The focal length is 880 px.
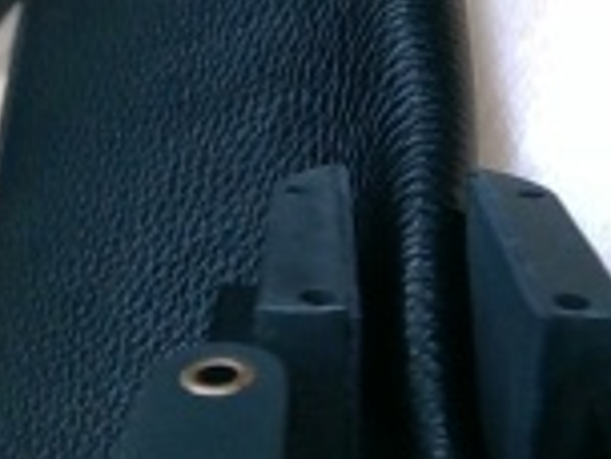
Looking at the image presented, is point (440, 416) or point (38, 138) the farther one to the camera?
point (38, 138)

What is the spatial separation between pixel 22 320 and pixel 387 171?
6.7 centimetres

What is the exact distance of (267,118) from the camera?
137mm

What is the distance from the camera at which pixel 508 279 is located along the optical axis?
83 mm

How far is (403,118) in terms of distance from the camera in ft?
0.386

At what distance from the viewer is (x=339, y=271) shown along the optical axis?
82mm

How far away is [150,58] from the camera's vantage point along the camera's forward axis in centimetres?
16.5

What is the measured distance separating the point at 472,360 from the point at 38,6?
0.451ft

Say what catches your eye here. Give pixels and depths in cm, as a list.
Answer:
- wallet (211, 50): 15.9 cm

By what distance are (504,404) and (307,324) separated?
0.022 metres

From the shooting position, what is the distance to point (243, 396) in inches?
2.67

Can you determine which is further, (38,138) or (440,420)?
(38,138)

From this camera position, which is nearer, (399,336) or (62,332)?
(399,336)

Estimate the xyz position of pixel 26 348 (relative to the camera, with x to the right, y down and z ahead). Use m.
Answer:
(-0.043, 0.018, 0.137)

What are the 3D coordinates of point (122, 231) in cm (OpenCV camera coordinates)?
(-2.9, 0.0, 14.1)

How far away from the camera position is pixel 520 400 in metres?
0.079

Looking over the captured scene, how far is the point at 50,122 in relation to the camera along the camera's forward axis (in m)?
0.169
